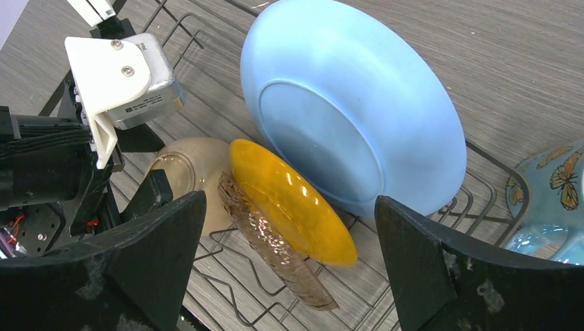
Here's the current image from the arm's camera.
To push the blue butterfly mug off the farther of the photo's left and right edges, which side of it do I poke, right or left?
Right
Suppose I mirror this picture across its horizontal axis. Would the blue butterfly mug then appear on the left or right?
Right
